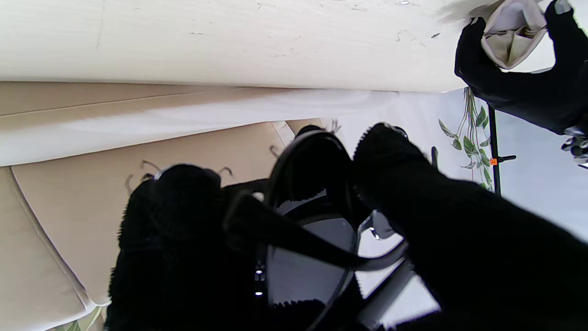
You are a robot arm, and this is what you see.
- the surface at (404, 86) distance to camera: 68.0 cm
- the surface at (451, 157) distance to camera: 80.3 cm
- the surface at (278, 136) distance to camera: 49.7 cm
